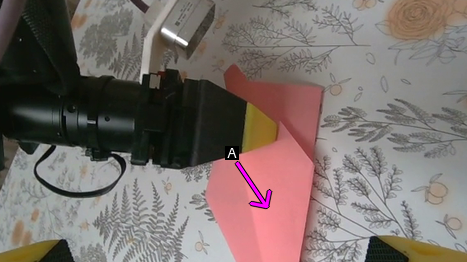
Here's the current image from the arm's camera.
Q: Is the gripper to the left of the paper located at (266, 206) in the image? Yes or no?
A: Yes.
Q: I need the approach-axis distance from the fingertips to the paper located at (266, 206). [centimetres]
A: 13.1
